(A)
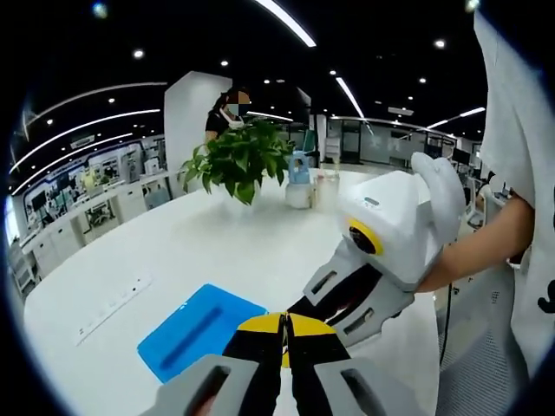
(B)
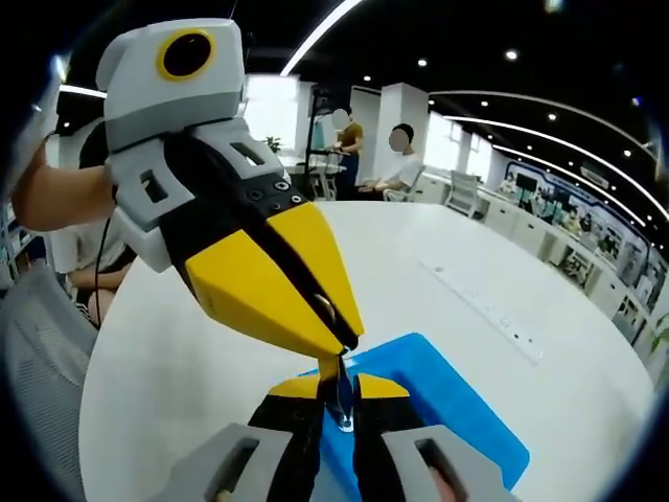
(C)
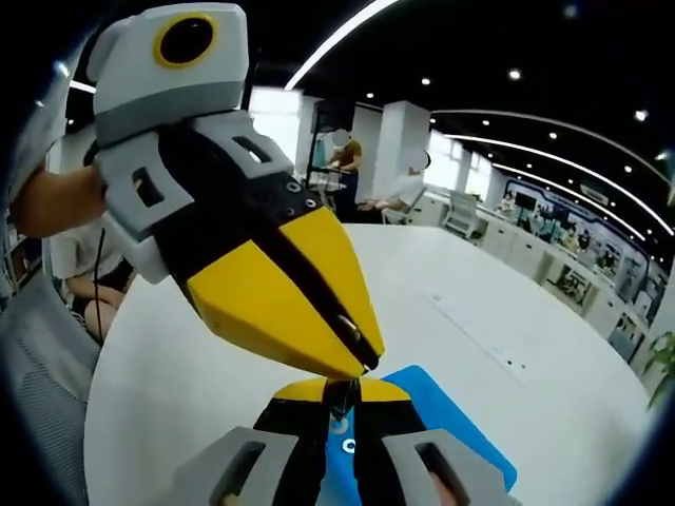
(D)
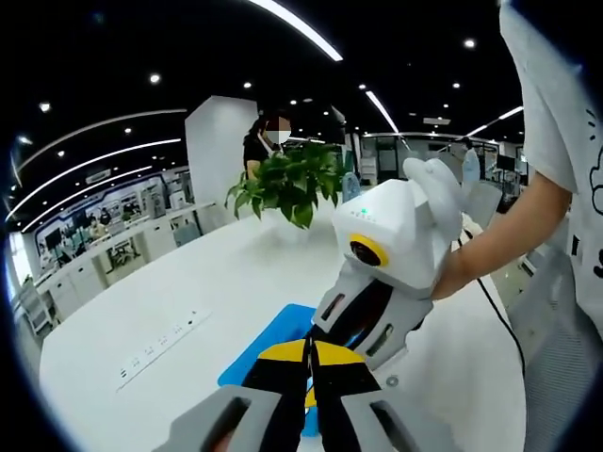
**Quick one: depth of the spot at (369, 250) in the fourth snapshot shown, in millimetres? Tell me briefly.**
Roughly 112 mm.

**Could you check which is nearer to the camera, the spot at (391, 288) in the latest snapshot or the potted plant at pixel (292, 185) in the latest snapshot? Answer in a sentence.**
The spot at (391, 288) in the latest snapshot sits closer.

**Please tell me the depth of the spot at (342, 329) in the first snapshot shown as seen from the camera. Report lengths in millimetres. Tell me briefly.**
Estimated at 120 mm.

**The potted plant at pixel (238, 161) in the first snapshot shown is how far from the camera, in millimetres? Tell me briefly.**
Maybe 483 mm.

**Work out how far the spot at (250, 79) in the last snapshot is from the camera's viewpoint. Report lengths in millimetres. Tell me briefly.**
Close to 2372 mm.

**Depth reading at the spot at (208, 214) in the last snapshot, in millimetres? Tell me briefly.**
Somewhere near 2974 mm.

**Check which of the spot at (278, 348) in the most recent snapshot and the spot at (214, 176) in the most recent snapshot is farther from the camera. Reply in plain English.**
Looks like the spot at (214, 176) in the most recent snapshot.

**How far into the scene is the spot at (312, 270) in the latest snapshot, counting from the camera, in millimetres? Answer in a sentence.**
The depth is 495 mm.

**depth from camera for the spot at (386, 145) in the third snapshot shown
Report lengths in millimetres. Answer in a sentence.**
Its depth is about 3493 mm.

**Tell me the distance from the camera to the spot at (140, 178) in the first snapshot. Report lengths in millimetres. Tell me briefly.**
Looks like 2000 mm.

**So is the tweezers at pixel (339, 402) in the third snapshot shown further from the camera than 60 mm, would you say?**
Yes

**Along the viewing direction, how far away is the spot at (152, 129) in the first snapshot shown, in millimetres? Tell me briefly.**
3136 mm or so.

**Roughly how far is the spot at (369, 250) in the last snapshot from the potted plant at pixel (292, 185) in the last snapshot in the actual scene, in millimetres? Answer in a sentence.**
They're about 493 mm apart.

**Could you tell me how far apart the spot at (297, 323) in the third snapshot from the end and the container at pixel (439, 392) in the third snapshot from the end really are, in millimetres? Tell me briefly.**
Best guess: 172 mm.

